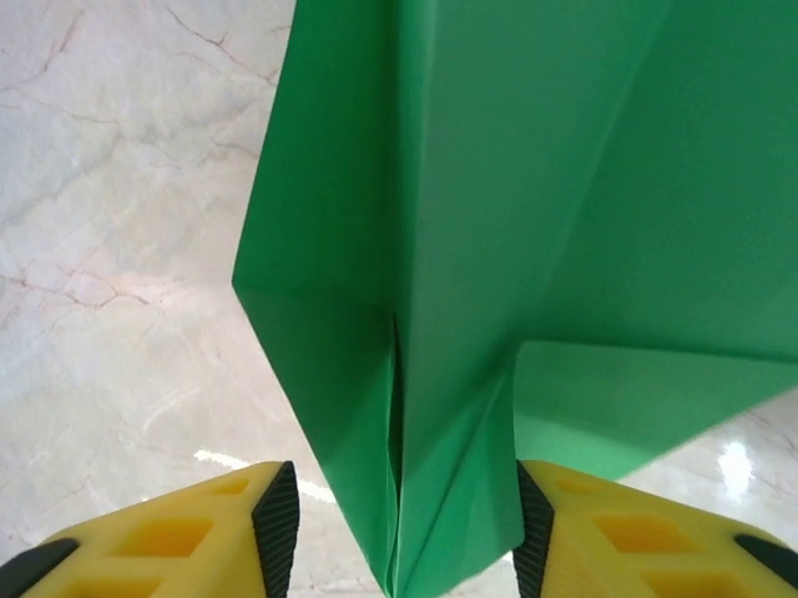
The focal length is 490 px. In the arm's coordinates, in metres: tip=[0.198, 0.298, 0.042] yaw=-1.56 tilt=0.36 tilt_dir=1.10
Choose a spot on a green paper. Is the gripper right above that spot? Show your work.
Green paper: at (564, 177)
Going straight down, the gripper lands at: (414, 457)
Gap right in the picture ≈ 0.025 m
Gap up in the picture ≈ 0.056 m
Picture right, in the arm's axes = (cos(yaw), sin(yaw)) = (cos(-1.56), sin(-1.56)) = (0.011, -1.000)
Picture up, in the arm's axes = (-sin(yaw), cos(yaw)) = (1.000, 0.011)
Move = gap right · picture right + gap up · picture up = 0.025 · (0.011, -1.000) + 0.056 · (1.000, 0.011) = (0.056, -0.024) m
Goal = tip + move = (0.198, 0.298) + (0.056, -0.024) = (0.254, 0.274) m
Length of the move = √(0.056² + (-0.024)²) = 0.061 m
Lined up (within 0.02 m)? 0.061 ≥ 0.02, so no
